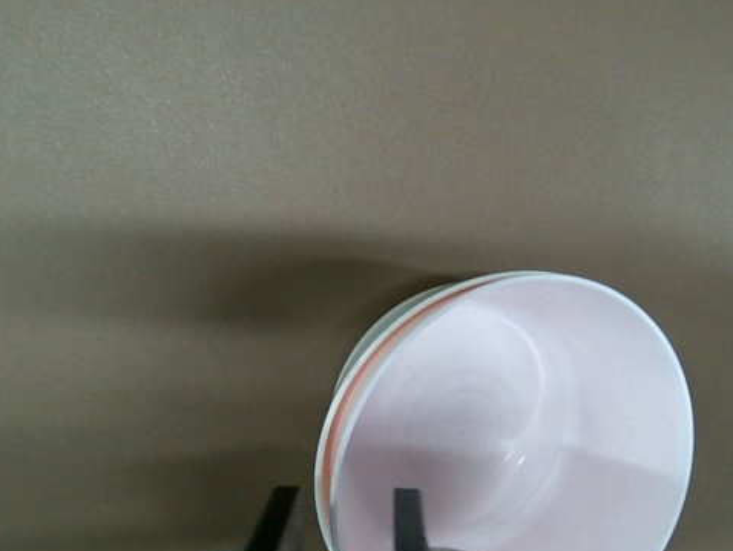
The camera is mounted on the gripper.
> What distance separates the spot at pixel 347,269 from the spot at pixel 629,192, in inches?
4.3 inches
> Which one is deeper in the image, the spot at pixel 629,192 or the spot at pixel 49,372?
the spot at pixel 629,192
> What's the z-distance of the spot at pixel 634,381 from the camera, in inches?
7.2 inches
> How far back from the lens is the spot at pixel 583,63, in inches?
8.1 inches
